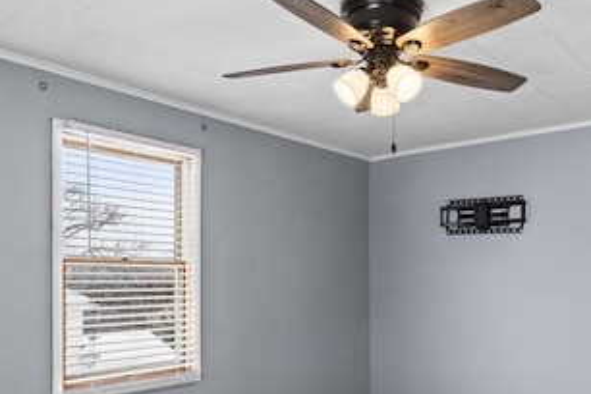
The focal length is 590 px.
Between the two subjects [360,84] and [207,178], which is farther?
[207,178]

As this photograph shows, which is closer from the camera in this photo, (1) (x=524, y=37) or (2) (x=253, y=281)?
(1) (x=524, y=37)

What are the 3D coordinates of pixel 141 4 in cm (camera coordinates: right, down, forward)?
(-63, -78, 267)

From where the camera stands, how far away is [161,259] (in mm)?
3829

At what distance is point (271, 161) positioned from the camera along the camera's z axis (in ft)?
15.2

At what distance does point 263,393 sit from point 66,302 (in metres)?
1.66

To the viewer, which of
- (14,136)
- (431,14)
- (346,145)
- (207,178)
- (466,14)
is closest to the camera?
(466,14)

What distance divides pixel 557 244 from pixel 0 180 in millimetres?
3679

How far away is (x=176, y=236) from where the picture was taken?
3.98 meters

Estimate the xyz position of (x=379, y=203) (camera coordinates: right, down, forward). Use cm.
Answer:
(78, 8, 546)

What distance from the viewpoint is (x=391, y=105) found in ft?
8.11

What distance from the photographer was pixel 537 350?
14.2 ft

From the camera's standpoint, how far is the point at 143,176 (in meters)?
3.84

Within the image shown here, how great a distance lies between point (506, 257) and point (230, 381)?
7.69 ft

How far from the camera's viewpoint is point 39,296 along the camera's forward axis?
3232 mm

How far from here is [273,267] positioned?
14.9ft

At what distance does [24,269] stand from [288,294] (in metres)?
2.02

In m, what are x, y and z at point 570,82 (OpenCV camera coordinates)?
(1.59, -0.65, 3.45)

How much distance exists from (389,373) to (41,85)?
11.7 ft

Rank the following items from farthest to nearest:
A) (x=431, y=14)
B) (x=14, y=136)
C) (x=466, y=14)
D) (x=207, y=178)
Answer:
(x=207, y=178) > (x=14, y=136) > (x=431, y=14) > (x=466, y=14)

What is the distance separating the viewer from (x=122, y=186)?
3709mm

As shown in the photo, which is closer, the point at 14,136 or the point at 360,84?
the point at 360,84

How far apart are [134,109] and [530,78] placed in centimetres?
233
